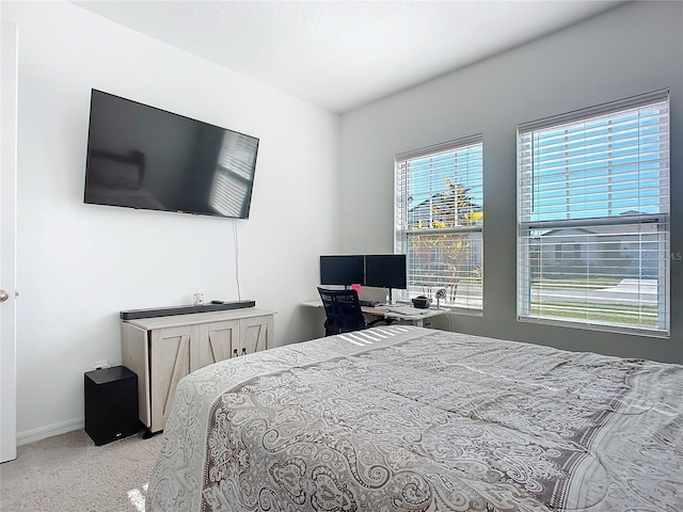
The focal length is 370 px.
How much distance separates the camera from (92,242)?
265 cm

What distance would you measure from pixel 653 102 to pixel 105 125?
12.3 ft

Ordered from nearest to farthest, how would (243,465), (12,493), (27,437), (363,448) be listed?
(363,448) < (243,465) < (12,493) < (27,437)

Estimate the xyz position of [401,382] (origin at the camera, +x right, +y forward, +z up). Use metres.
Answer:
(0.21, 1.30, -0.45)

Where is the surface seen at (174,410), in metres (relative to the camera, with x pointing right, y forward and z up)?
(-0.62, 1.38, -0.57)

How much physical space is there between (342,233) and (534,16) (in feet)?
8.98

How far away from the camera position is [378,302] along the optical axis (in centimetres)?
390

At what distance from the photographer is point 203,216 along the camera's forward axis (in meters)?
3.27

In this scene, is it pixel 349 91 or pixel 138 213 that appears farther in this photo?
pixel 349 91

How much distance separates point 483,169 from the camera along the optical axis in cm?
329

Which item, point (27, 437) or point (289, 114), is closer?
point (27, 437)

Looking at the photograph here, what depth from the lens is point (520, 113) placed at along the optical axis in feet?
10.1

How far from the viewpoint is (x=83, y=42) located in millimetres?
2615

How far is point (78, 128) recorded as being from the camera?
2.60 m

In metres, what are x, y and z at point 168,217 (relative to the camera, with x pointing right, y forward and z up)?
(-1.44, 3.05, 0.32)

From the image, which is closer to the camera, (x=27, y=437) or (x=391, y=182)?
(x=27, y=437)

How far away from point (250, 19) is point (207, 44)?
1.73 ft

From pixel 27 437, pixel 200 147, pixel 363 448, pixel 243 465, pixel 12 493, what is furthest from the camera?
pixel 200 147

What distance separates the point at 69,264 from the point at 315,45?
8.22ft

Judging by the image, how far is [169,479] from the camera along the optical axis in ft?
4.20

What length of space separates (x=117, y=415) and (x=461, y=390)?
2252 mm

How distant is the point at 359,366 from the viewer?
4.87 ft

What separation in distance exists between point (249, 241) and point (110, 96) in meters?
1.60
